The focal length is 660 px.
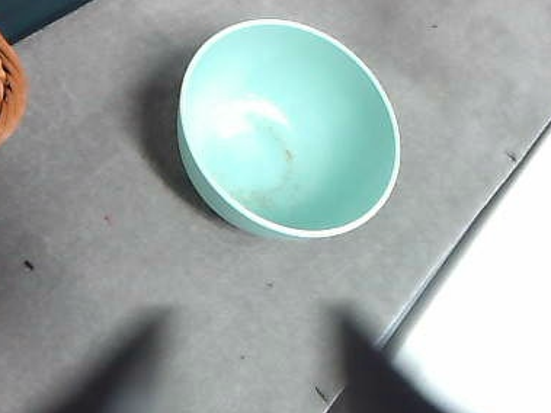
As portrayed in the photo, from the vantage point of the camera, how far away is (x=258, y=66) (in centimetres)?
38.3

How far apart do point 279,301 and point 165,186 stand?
0.09 m

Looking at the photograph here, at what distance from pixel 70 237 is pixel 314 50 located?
0.557 ft

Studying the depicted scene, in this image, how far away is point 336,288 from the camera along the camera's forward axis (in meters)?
0.37

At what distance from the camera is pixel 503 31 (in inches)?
19.66

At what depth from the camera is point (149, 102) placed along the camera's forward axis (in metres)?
0.36

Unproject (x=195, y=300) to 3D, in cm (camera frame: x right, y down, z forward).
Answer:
(-4.0, 4.7, 33.6)

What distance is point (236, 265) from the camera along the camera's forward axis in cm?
35.1

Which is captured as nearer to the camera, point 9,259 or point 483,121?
point 9,259

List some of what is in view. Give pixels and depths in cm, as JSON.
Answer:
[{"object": "bowl", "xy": [288, 128], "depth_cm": 39.0}]

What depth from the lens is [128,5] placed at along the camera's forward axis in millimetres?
376

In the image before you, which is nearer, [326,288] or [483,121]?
[326,288]

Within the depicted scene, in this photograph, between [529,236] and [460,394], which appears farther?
[529,236]

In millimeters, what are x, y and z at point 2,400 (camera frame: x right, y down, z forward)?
(-117, 83, 286)

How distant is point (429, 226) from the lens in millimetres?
410

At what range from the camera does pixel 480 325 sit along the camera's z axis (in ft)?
1.31

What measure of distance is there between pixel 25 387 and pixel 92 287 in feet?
0.17

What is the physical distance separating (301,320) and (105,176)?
128 mm
